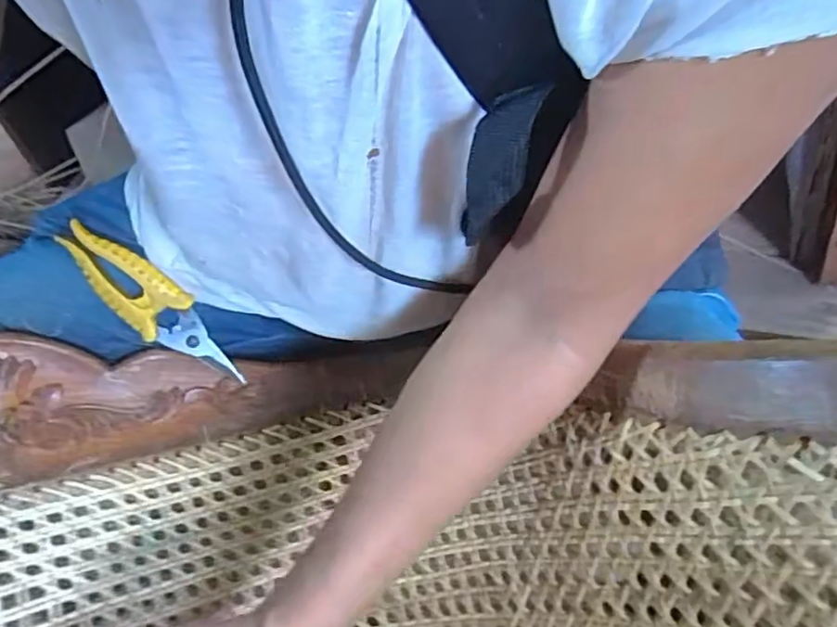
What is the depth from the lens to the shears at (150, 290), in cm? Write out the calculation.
Edges: (70, 219), (244, 383)
True span parallel to the image plane ≈ 18.3 cm
Apparent span = √((244 − 70)² + (383 − 219)²) = 239 px
Focal length ≈ 620 px
Distance from the camera = focal length × true span / apparent span = 620 × 18.3 / 239 = 47.5 cm
